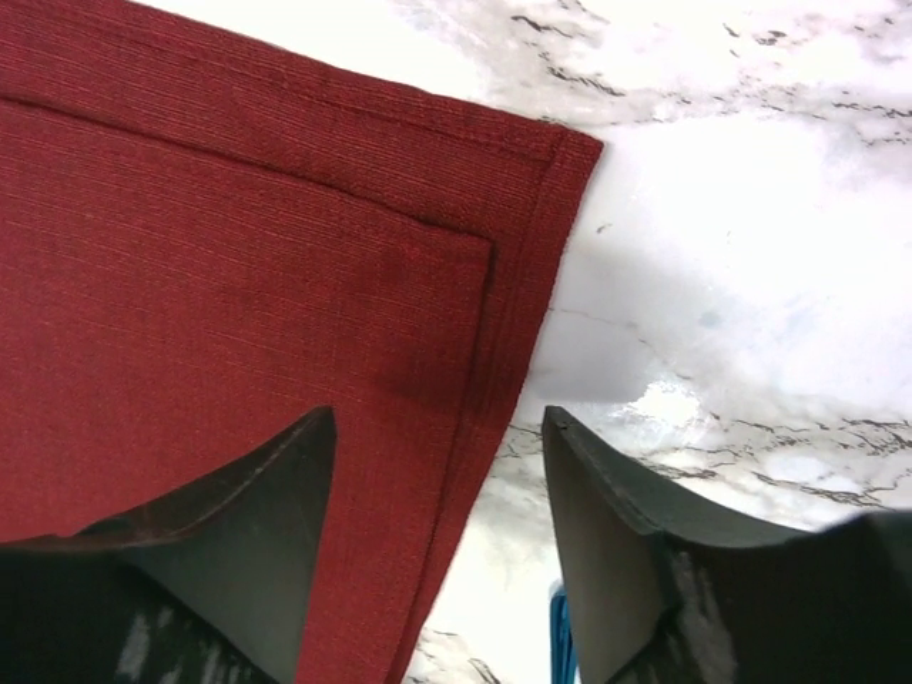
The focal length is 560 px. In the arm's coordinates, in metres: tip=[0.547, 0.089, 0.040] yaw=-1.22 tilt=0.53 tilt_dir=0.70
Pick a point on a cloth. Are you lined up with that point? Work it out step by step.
Cloth: pixel (258, 234)
Going straight down, the gripper lands at: (449, 392)
Gap right in the picture ≈ -0.052 m
Gap up in the picture ≈ 0.046 m
Picture right, in the arm's axes = (cos(yaw), sin(yaw)) = (cos(-1.22), sin(-1.22)) = (0.344, -0.939)
Picture up, in the arm's axes = (-sin(yaw), cos(yaw)) = (0.939, 0.344)
Move = gap right × picture right + gap up × picture up = -0.052 × (0.344, -0.939) + 0.046 × (0.939, 0.344) = (0.025, 0.065) m
Goal = tip + move = (0.547, 0.089) + (0.025, 0.065) = (0.572, 0.154) m
Distance to move = √(0.025² + 0.065²) = 0.070 m
Lined up (within 0.02 m)? 0.070 ≥ 0.02, so no
